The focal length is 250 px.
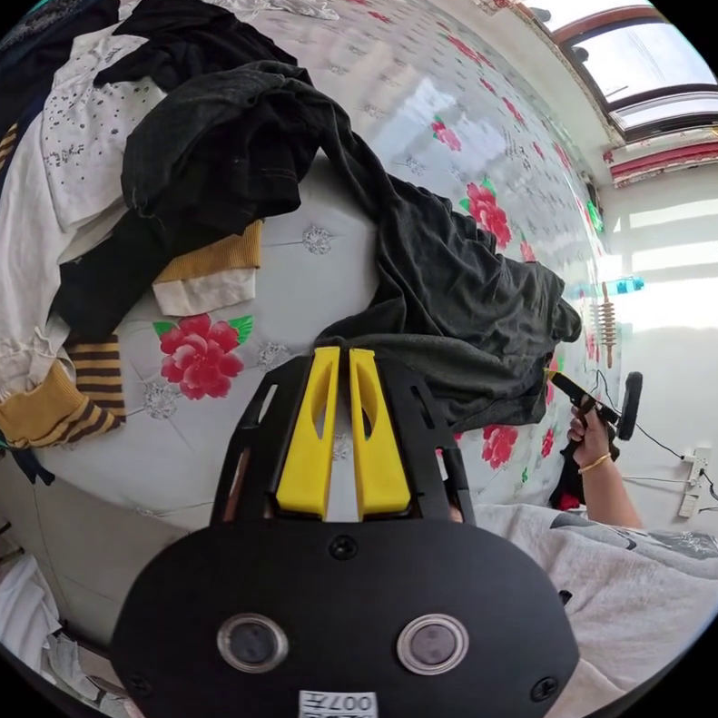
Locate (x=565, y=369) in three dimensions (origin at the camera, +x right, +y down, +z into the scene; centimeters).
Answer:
(59.0, 3.6, 59.2)

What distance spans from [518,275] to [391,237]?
302 millimetres

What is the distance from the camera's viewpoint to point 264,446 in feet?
0.239

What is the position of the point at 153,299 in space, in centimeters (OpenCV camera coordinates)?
(-19.2, -5.5, 18.8)

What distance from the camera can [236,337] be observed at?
22.8cm

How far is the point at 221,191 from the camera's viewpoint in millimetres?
155

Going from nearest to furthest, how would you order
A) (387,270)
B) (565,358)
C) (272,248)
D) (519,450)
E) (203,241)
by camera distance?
(203,241), (272,248), (387,270), (519,450), (565,358)

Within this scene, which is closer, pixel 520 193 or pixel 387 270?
pixel 387 270

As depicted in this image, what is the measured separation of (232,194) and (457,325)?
0.324m

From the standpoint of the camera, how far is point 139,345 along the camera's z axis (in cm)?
18.3

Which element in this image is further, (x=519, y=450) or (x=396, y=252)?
(x=519, y=450)

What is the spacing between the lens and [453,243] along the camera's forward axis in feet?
1.077

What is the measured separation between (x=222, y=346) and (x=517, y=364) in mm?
472

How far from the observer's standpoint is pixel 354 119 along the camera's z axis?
0.275 m

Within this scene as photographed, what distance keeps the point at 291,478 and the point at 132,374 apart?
223mm

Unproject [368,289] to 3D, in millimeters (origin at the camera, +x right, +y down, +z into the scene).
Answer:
(11, -82, 292)

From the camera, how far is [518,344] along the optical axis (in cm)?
44.3

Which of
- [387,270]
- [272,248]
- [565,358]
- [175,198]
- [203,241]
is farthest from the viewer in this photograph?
[565,358]

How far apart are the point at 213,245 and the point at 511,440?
0.584 m

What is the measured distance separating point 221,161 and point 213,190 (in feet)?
0.080

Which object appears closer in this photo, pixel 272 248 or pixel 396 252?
pixel 272 248

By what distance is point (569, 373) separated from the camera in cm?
61.5

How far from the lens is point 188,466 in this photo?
204 mm
